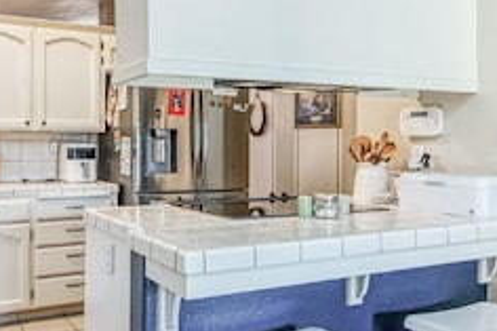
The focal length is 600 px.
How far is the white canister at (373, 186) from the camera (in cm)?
269.9
